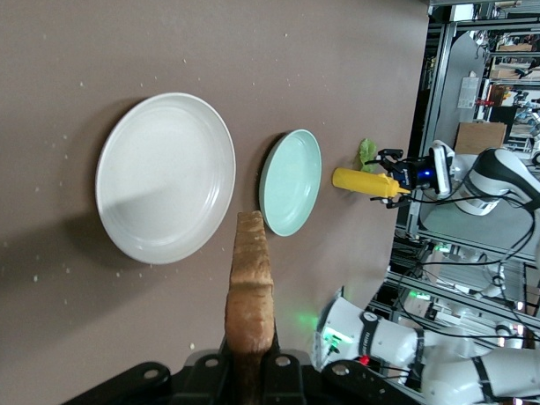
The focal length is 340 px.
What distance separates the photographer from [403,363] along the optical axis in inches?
35.89

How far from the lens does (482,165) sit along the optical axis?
0.881 metres

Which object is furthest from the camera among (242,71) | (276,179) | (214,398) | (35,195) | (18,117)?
(276,179)

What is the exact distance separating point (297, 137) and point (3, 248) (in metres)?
0.462

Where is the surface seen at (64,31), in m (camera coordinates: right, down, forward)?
(-0.176, -0.147, 0.295)

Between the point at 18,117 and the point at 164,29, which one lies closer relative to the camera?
the point at 18,117

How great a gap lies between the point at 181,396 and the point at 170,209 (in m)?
0.355

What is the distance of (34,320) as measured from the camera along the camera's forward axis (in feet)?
1.064

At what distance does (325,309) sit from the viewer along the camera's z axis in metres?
1.018

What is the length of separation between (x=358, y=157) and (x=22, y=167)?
81.1 cm

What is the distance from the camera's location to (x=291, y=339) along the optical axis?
846 millimetres

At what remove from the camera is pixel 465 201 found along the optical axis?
3.163 feet

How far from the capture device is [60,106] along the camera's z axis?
11.99 inches

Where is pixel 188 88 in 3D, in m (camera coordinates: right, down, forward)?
(-0.099, -0.139, 0.418)

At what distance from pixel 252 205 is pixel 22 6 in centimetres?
38.6

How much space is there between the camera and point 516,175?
825mm

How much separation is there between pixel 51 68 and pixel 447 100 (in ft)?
7.522

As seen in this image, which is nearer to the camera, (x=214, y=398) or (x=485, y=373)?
(x=214, y=398)

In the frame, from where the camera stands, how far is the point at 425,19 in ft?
4.018

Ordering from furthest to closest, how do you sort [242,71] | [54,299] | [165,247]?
1. [242,71]
2. [165,247]
3. [54,299]

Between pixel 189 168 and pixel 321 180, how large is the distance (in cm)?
41.1

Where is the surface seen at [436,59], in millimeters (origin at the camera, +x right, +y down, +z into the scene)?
(905, -778, 1837)

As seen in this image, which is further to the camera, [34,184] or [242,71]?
[242,71]
